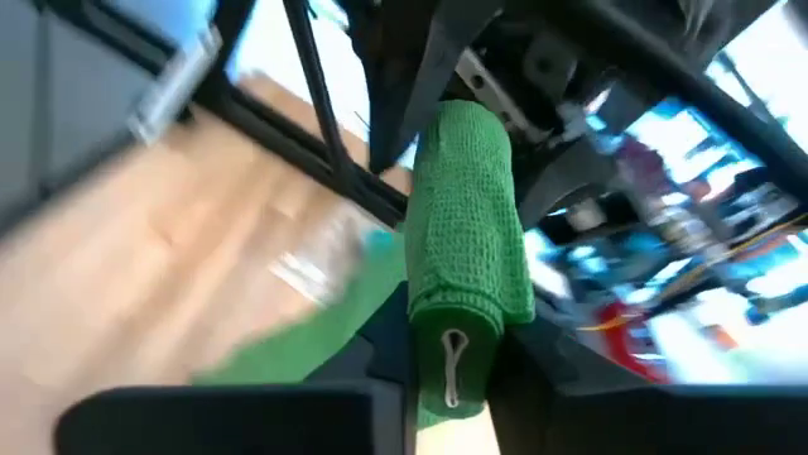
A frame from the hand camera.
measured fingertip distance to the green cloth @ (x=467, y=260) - 2.7 cm.
